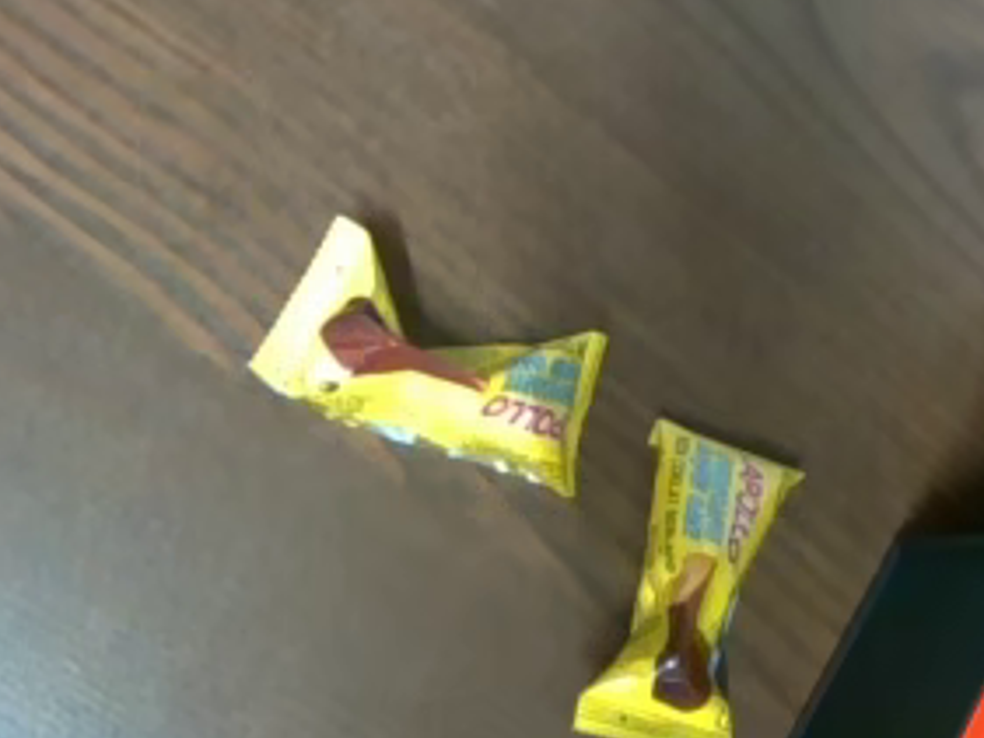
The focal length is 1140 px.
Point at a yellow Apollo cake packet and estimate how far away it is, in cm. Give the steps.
Position in the image: (484, 400)
Edge pixels: (291, 297), (578, 427)
Size in pixels = √((578 − 291)² + (427 − 297)²) = 315 px
Actual size ≈ 9.5 cm
Depth = focal length × actual size ÷ size in pixels = 1140 × 9.5 ÷ 315 = 34.4 cm
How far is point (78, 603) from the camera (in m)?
0.328
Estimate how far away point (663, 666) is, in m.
0.347
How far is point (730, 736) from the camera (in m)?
0.364
